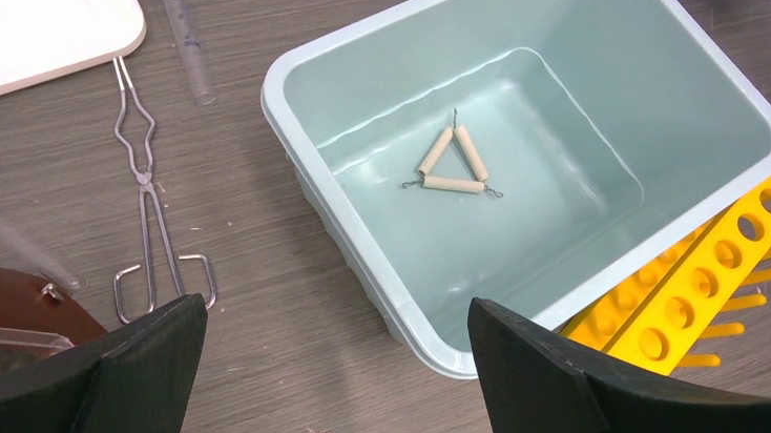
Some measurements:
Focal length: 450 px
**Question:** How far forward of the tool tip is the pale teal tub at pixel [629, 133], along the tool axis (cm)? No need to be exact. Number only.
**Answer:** 23

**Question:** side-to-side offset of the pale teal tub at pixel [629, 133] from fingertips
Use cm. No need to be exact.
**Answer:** right by 24

